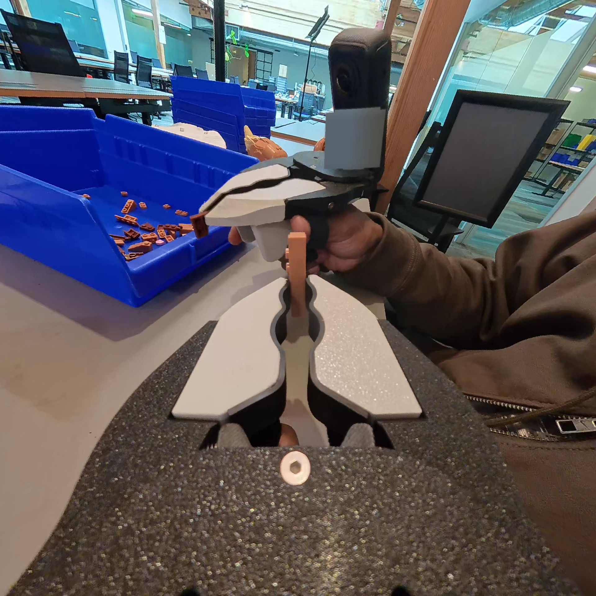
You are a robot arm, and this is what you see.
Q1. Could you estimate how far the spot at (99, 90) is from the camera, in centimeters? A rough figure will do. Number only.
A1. 184

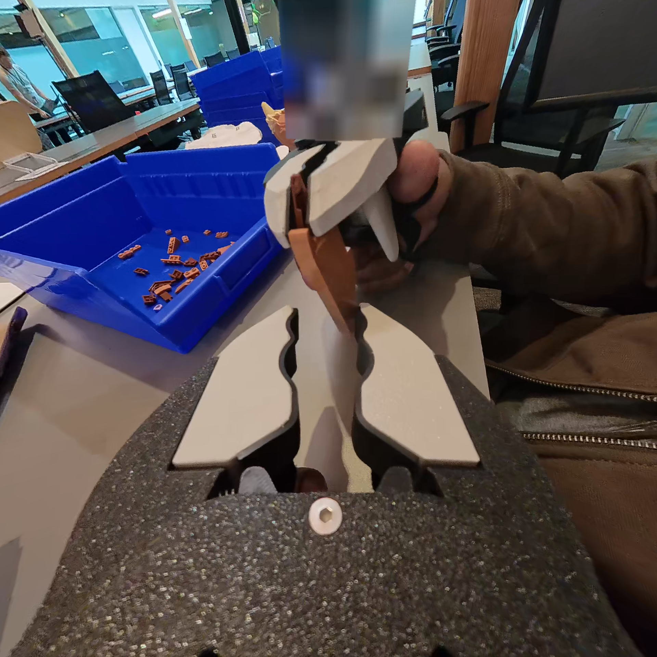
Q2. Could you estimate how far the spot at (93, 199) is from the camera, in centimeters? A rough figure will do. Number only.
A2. 37

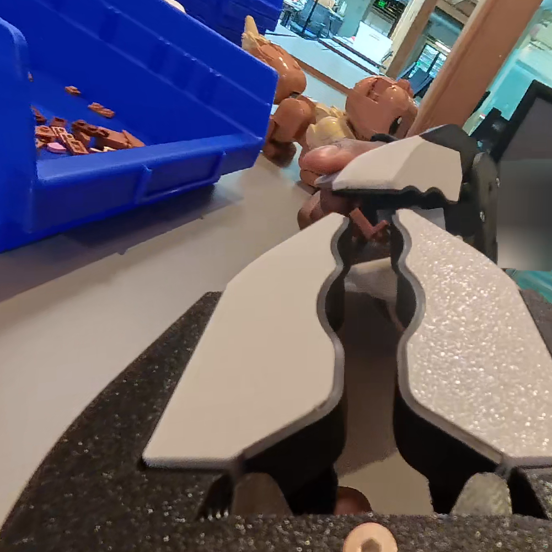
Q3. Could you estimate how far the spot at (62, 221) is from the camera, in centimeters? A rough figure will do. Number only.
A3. 22

